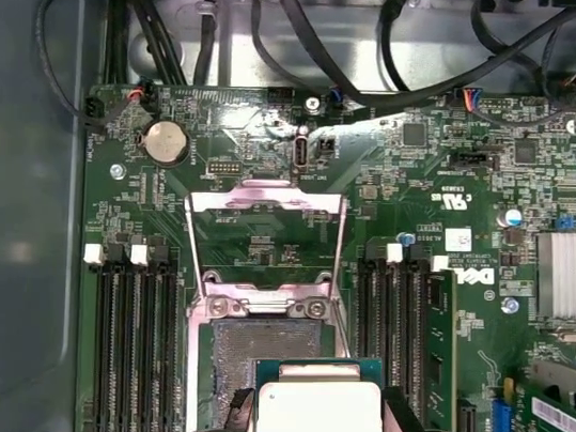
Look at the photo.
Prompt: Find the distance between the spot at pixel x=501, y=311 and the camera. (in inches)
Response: It's about 8 inches away.

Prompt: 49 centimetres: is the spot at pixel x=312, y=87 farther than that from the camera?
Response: Nope

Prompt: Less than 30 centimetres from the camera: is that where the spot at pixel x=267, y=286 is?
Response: Yep

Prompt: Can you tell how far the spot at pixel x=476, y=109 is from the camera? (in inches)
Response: Around 8 inches.

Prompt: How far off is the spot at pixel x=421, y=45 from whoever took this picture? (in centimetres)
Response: Roughly 23 centimetres.

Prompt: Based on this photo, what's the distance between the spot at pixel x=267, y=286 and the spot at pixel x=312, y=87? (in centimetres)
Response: It's about 10 centimetres.

